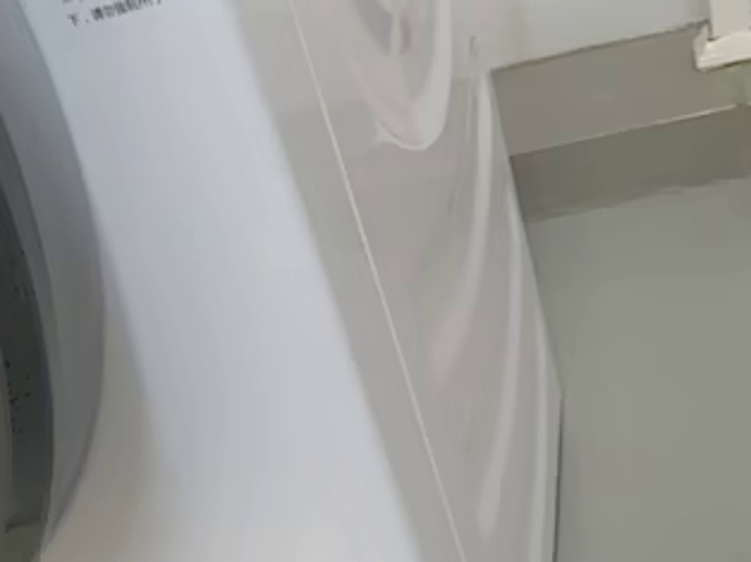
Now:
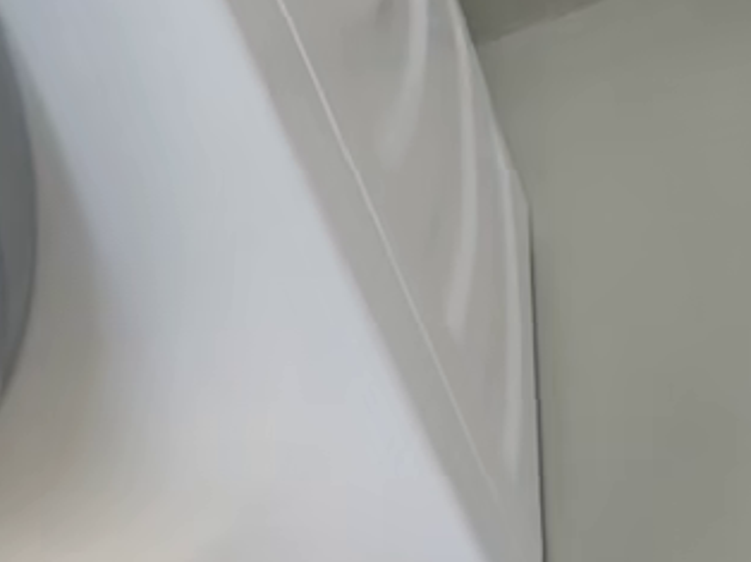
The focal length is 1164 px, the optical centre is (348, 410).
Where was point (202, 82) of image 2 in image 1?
[276, 298]
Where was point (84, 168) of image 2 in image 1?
[152, 359]
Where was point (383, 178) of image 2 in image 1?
[432, 385]
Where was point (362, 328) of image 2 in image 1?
[397, 537]
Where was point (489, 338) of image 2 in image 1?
[513, 536]
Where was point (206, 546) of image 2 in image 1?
out of view
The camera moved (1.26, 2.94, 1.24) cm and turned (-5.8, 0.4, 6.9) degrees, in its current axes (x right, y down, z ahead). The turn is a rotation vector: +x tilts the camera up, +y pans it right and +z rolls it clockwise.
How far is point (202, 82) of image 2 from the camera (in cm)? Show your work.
Match in image 1: (276, 298)
Lens distortion: small
With the camera's turn undone = (276, 298) rotated by (5.8, -0.4, -6.9) degrees = (246, 188)
Shift in y = 188 - 82 = 106 px
Pixels from centre = 188 - 410 = -222 px
Depth = (focal length × move down - pixels from centre × move ahead) / shift = (1164 × 2.94 - (-222) × 1.24) / 106 = (3422.16 - (-275.28)) / 106 = 3697.44 / 106 = 34.9 cm
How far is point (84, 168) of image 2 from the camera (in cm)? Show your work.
Match in image 1: (152, 359)
Lens distortion: small
With the camera's turn undone = (152, 359) rotated by (5.8, -0.4, -6.9) degrees = (130, 265)
Shift in y = 265 - 168 = 97 px
Pixels from centre = 265 - 410 = -145 px
Depth = (focal length × move down - pixels from centre × move ahead) / shift = (1164 × 2.94 - (-145) × 1.24) / 97 = (3422.16 - (-179.8)) / 97 = 3601.96 / 97 = 37.1 cm
